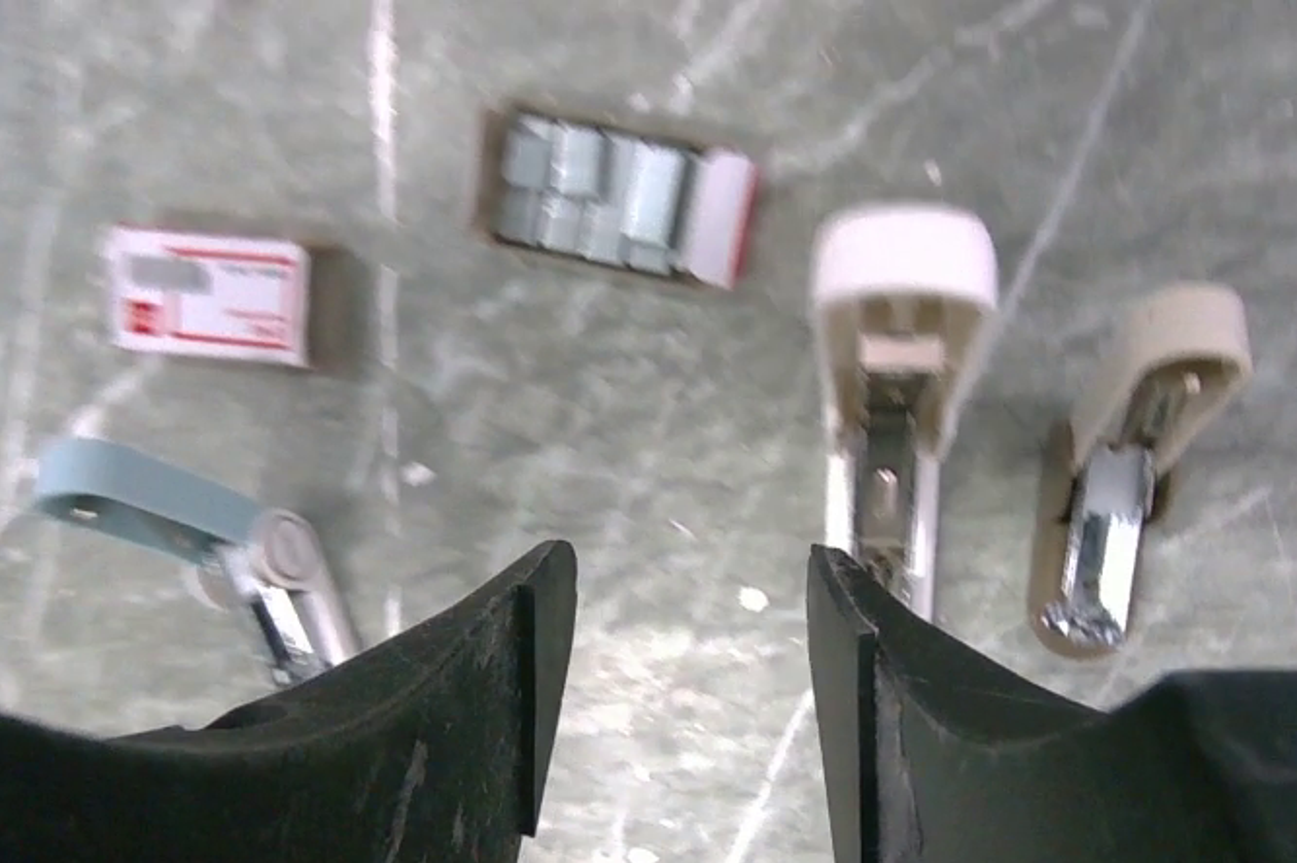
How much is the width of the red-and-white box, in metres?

0.036

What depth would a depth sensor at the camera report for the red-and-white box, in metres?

0.252

